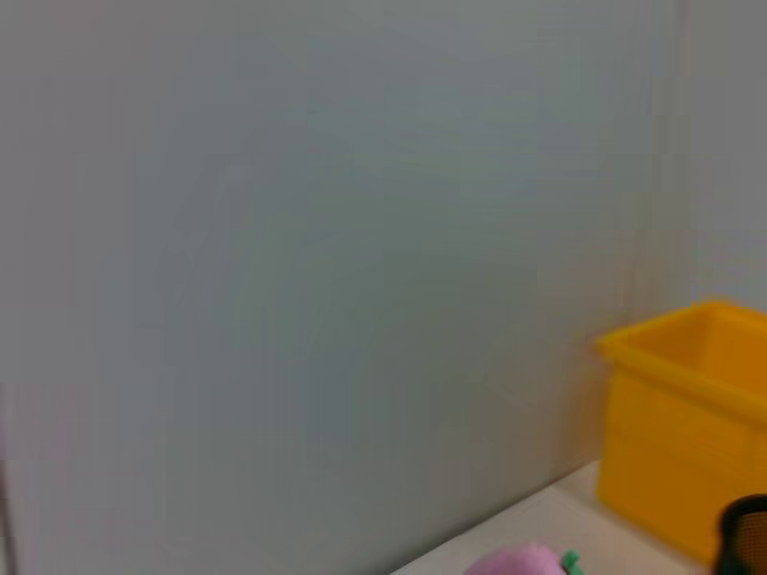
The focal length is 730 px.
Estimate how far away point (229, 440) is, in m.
0.312
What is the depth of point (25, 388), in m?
0.247
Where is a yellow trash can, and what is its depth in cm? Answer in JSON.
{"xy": [686, 452], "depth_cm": 42.5}
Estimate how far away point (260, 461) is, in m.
0.328
